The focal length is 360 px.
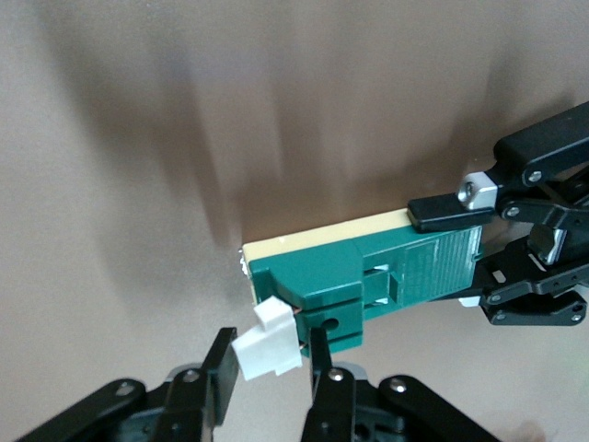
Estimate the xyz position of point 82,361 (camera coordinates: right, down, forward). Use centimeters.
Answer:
(-11.8, 7.6, 19.4)

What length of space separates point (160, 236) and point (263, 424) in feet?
0.566

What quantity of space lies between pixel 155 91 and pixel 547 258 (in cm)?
21.4

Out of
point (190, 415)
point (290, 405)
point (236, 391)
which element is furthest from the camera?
point (290, 405)

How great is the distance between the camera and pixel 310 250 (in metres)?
0.177

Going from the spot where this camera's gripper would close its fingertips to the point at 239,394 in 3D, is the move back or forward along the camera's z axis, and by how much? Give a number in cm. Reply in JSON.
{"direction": "forward", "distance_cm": 7.4}

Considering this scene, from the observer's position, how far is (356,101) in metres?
0.164

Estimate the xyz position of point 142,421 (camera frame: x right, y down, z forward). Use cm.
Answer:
(-4.6, 5.9, 10.4)

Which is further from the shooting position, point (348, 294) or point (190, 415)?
point (348, 294)

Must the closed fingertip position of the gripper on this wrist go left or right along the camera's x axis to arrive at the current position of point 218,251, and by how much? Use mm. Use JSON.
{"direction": "left", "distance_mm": 29}

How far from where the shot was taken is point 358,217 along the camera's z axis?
7.68 inches

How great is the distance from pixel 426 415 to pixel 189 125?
13.5cm

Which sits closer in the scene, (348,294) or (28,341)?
(348,294)

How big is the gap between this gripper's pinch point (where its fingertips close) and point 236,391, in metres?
0.094

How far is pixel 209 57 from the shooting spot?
14.1cm

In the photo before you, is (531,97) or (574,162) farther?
(531,97)

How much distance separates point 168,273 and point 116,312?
36mm

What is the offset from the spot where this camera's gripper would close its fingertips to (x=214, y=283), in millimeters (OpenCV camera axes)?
(-33, -27, 27)

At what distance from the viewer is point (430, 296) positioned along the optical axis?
0.198m

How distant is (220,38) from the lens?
13.9 cm

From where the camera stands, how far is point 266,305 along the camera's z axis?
152mm

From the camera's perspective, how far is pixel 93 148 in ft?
0.478

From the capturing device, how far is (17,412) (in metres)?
0.199

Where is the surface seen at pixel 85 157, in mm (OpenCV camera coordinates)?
(-88, -27, 147)

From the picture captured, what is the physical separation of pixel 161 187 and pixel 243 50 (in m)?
0.069

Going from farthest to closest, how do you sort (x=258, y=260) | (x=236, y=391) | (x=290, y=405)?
(x=290, y=405)
(x=236, y=391)
(x=258, y=260)

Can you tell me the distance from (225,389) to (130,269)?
8.0cm
